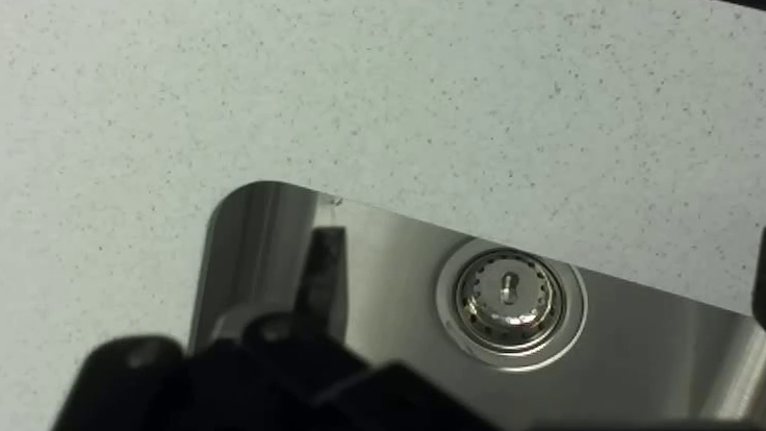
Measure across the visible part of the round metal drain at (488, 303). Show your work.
Physical span ≈ 11.6 cm
Edge pixels: (437, 288), (580, 330)
Span in the image = √((580 − 437)² + (330 − 288)²) = 149 px
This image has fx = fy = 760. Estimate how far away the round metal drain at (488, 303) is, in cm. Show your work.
Depth = focal length × physical span ÷ span in the image = 760 × 11.6 ÷ 149 = 59.2 cm
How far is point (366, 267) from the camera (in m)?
0.618
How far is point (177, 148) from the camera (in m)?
0.445
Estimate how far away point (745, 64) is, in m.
0.375
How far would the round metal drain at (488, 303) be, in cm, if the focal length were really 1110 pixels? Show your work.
Depth = focal length × physical span ÷ span in the image = 1110 × 11.6 ÷ 149 = 86.4 cm
